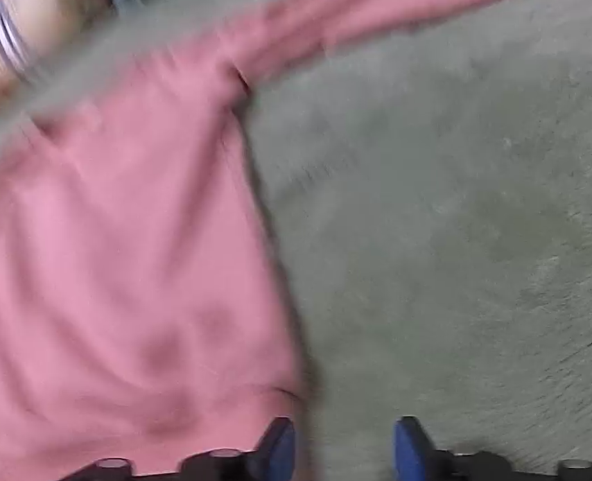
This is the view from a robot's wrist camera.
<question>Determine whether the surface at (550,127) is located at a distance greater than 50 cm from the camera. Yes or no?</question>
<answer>No</answer>
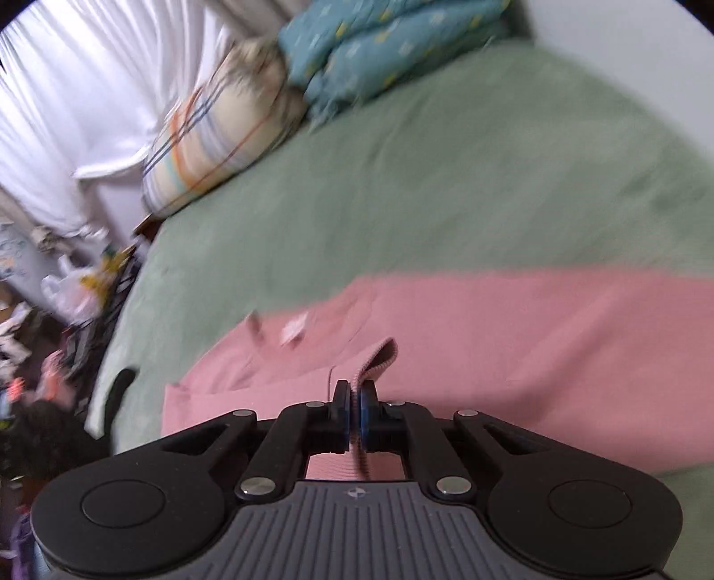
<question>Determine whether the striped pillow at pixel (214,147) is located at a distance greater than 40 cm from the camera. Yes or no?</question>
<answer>Yes</answer>
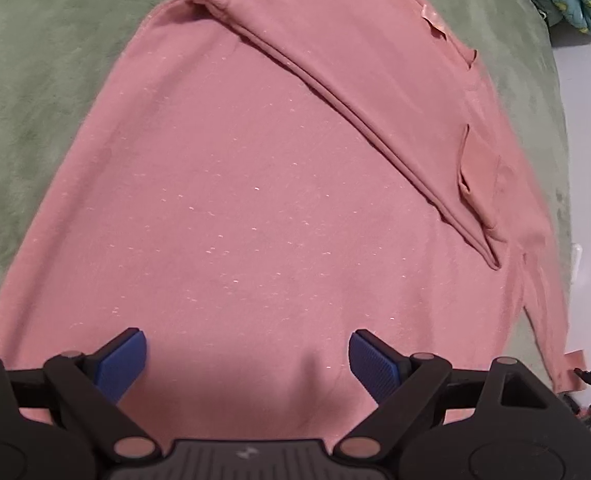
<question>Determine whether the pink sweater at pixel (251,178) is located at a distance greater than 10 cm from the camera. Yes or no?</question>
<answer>Yes</answer>
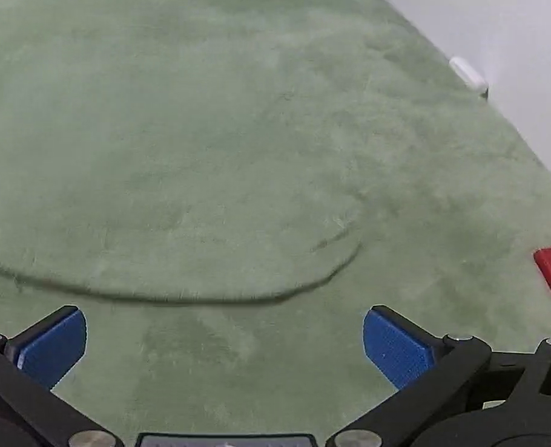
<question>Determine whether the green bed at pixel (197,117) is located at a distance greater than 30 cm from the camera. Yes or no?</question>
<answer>Yes</answer>
